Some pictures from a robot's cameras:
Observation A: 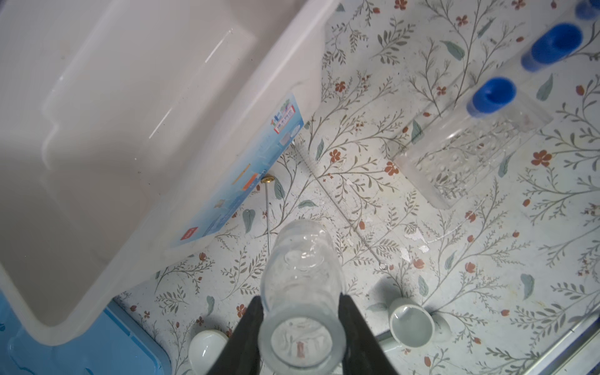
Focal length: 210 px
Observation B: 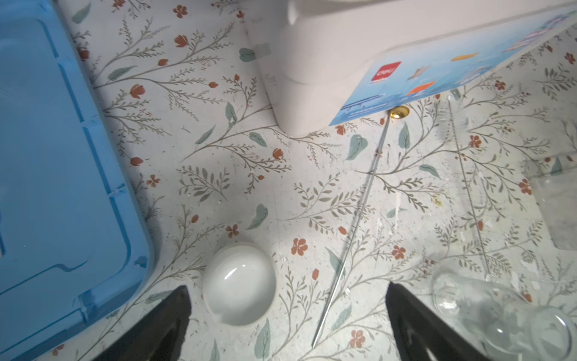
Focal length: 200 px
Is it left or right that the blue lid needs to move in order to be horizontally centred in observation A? Left.
